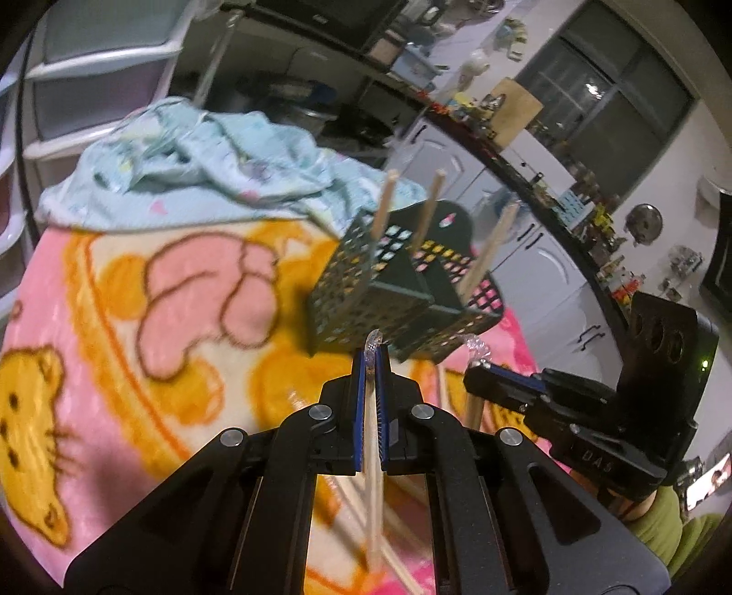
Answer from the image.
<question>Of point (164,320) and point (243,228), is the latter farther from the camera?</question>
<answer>yes</answer>
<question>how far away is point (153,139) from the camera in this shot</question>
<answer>259mm</answer>
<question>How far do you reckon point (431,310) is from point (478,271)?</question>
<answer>107mm</answer>
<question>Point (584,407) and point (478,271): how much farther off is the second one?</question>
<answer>169mm</answer>
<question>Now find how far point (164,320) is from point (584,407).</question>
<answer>324mm</answer>
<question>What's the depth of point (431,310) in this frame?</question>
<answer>235mm</answer>
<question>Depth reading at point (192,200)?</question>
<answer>273mm</answer>
